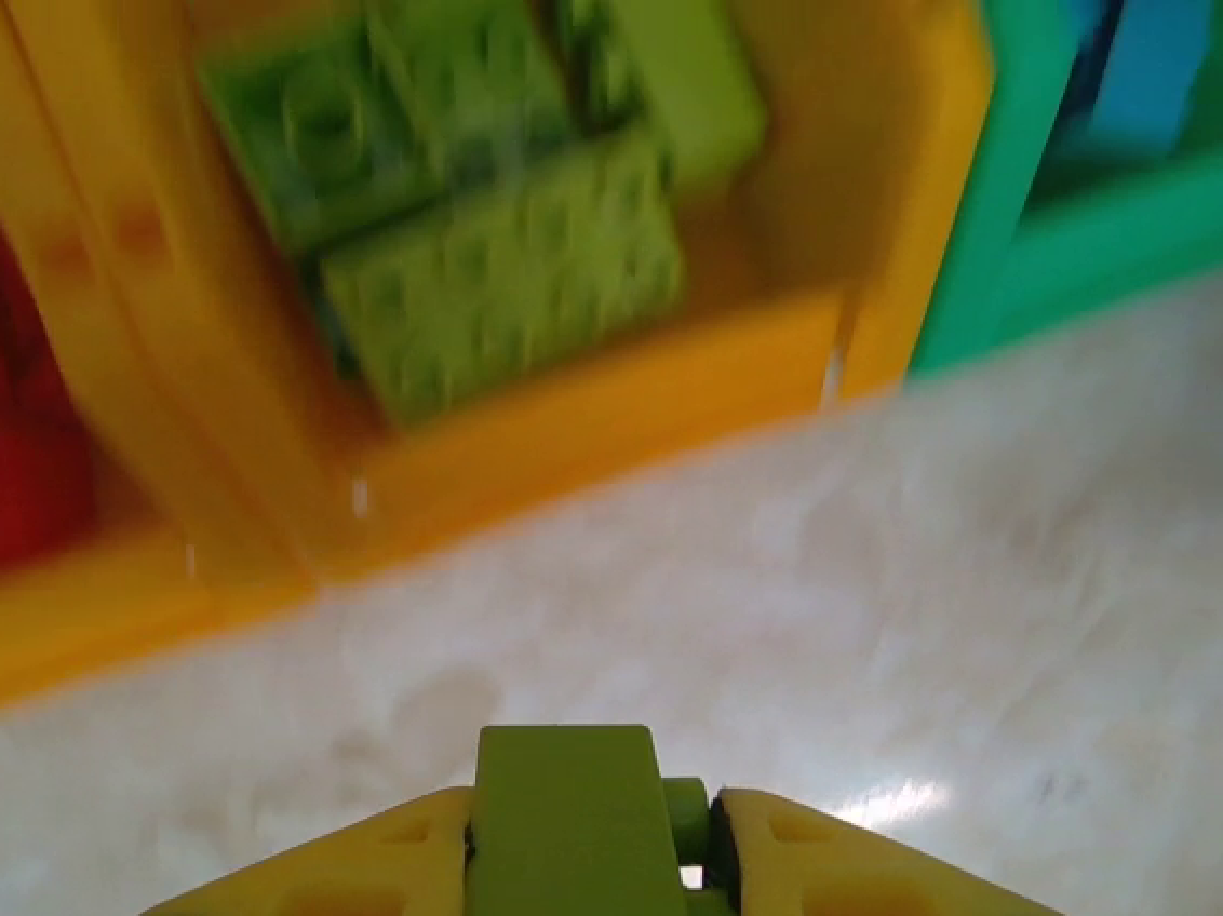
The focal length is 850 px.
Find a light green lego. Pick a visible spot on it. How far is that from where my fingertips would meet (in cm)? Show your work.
Where the fingertips would meet: at (602, 835), depth ≈ 9.4 cm
Light green lego: at (567, 886), depth ≈ 7.2 cm
Forward = object depth − fingertip depth = 7.2 − 9.4 = -2.2 cm
Right of the fingertips ≈ -0.3 cm
Down from the fingertips ≈ -0.3 cm
Total distance = √(forward² + right² + down²) = √((-2.2)² + (-0.3)² + (-0.3)²) = 2.2 cm
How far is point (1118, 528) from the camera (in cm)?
21.6
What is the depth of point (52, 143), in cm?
10.1
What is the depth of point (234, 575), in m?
0.143
